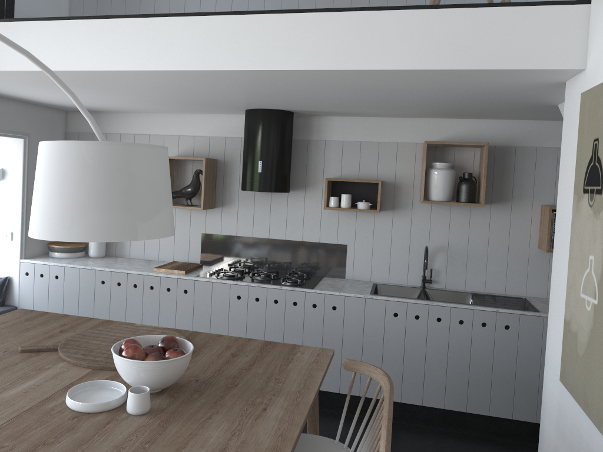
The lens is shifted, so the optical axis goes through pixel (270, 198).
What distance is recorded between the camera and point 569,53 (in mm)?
2327

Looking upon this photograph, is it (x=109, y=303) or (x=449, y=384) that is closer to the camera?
(x=449, y=384)

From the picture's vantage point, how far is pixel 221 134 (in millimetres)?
4762

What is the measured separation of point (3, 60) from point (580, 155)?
10.1 ft

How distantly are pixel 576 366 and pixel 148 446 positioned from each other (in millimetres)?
1625

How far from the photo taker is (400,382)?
3855mm

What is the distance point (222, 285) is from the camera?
4.18 m

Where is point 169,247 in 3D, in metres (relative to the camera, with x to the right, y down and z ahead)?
(-0.96, 0.47, 4.91)

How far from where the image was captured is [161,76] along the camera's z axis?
9.90 ft

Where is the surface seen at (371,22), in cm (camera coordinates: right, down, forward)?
(48, -86, 254)

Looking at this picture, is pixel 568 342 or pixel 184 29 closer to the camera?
pixel 568 342

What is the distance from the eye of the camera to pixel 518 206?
163 inches

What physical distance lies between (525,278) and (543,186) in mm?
741

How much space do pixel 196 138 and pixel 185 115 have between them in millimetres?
238

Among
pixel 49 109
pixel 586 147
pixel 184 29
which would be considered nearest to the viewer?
pixel 586 147

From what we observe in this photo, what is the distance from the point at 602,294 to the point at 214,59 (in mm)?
2036

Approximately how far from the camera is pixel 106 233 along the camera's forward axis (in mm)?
1485

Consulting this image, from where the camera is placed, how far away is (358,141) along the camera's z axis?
14.6 ft

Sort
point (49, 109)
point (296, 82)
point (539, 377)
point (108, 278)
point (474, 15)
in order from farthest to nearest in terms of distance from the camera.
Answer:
point (49, 109)
point (108, 278)
point (539, 377)
point (296, 82)
point (474, 15)

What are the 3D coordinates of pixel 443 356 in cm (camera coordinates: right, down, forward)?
(125, 115, 377)

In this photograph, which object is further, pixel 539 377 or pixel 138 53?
pixel 539 377

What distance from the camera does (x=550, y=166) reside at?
4.08 meters

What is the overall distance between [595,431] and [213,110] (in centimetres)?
352
